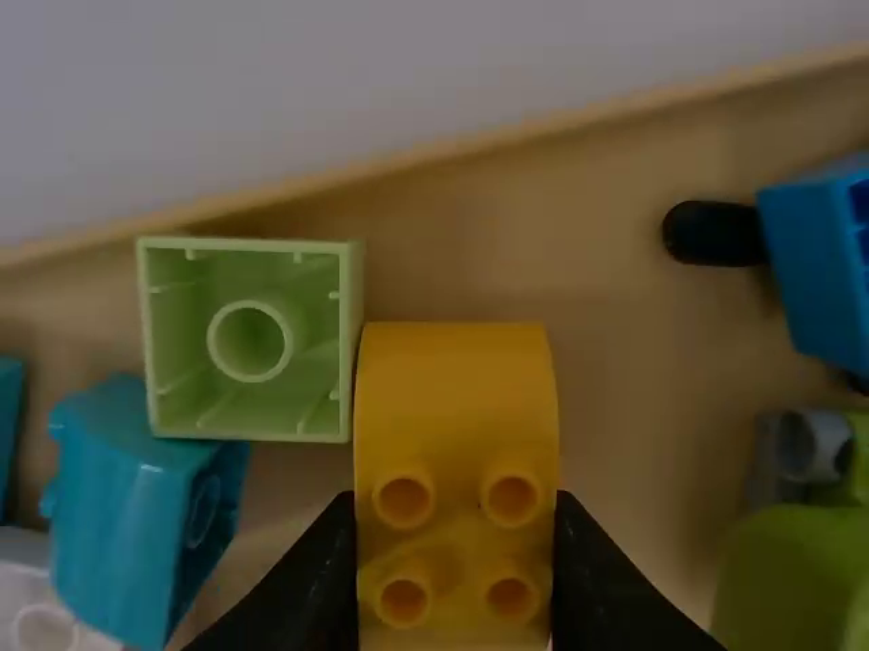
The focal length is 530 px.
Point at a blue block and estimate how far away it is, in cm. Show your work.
Location: (140, 507)
Opposite edges: (65, 602), (163, 440)
Apparent span = sqrt((163 - 65)^2 + (602 - 440)^2) = 189 px
True span: about 3.0 cm
Depth = focal length * true span / apparent span = 530 * 3.0 / 189 = 8.4 cm
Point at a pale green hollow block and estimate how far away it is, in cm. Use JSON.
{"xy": [251, 322], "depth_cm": 8.6}
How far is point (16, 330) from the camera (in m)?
0.103
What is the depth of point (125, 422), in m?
0.087
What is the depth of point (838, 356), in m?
0.087
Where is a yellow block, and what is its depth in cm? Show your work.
Location: (456, 400)
Opposite edges: (356, 486), (556, 486)
Apparent span = 556 - 356 = 200 px
True span: about 3.0 cm
Depth = focal length * true span / apparent span = 530 * 3.0 / 200 = 8.0 cm
